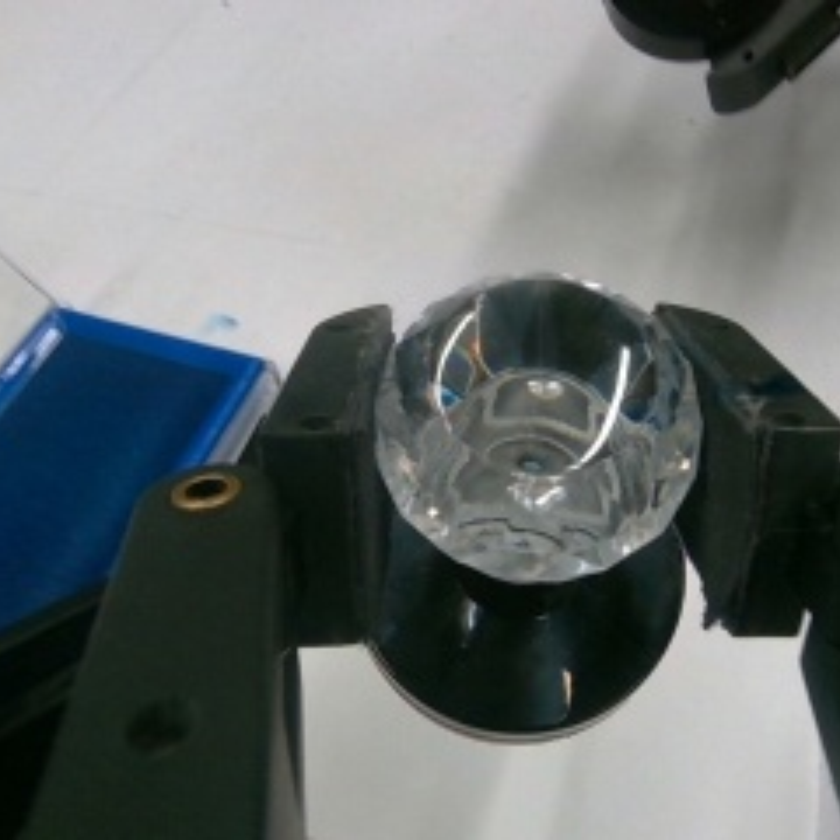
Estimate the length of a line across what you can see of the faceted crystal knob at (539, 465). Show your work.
True span ≈ 4.0 cm
Edges: (528, 278), (547, 582)
Apparent span = sqrt((547 - 528)^2 + (582 - 278)^2) = 305 px
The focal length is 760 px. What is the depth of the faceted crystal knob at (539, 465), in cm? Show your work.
Distance = focal length * true span / apparent span = 760 * 4.0 / 305 = 10.0 cm
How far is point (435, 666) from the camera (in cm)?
10.4
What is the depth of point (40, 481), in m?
0.223
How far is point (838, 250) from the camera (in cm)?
27.7
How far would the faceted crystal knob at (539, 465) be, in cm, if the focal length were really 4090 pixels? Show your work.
Distance = focal length * true span / apparent span = 4090 * 4.0 / 305 = 53.6 cm
